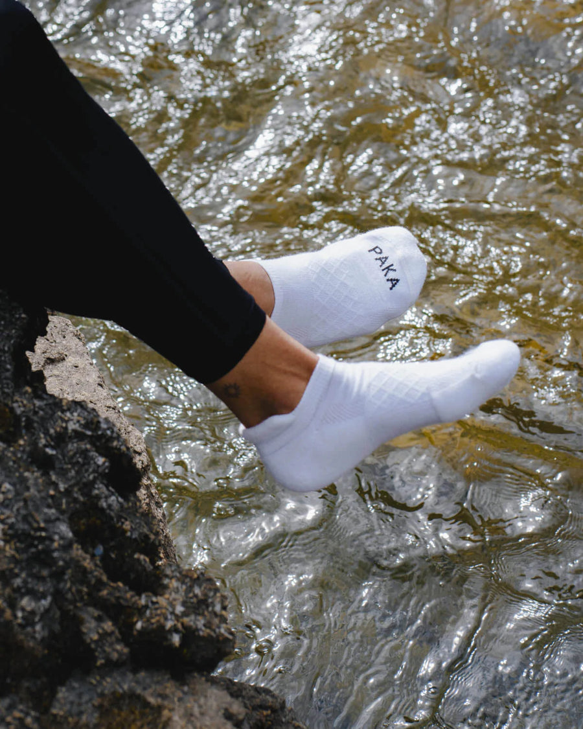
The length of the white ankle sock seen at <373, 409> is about 0.230 m.
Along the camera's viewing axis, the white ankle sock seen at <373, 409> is 0.912 m out.
